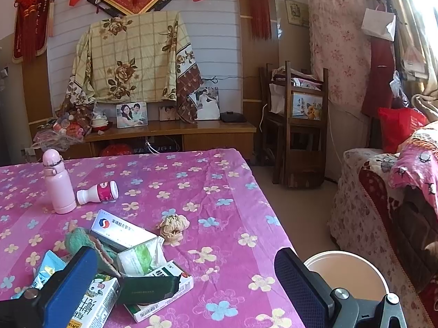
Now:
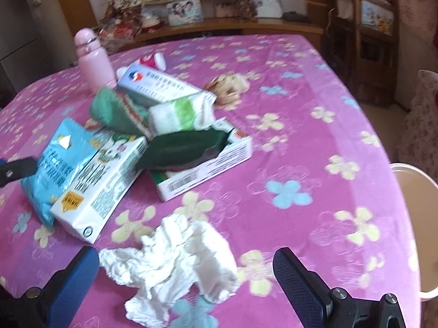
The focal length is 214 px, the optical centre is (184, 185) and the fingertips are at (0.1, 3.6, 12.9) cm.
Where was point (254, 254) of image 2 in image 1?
out of view
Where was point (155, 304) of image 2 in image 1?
out of view
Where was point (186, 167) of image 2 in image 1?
[151, 303]
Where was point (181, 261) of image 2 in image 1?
out of view
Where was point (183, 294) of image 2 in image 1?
out of view
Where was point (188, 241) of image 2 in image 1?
out of view
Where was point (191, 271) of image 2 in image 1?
out of view
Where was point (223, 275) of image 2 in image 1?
out of view
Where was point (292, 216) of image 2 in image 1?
[225, 325]
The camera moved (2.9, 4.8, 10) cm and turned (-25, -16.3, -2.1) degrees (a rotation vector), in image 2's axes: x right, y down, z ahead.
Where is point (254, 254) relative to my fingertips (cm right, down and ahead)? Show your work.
Match in image 1: out of view, so can't triangulate
Estimated depth ~ 15.0 cm
Right of the camera ~ 5.3 cm
Down from the camera ~ 5.2 cm
Offset = (right, down, depth) - fingertips = (5.3, 5.2, 15.0) - (0.1, 3.6, 12.9) = (5.2, 1.6, 2.1) cm
Between the fingers? no
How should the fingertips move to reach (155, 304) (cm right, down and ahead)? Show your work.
Match in image 1: out of view, so can't triangulate
Estimated depth ~ 12.7 cm
Right of the camera ~ -1.9 cm
Down from the camera ~ 8.0 cm
Offset = (right, down, depth) - fingertips = (-1.9, 8.0, 12.7) - (0.1, 3.6, 12.9) = (-2.0, 4.4, -0.2) cm
Between the fingers? no
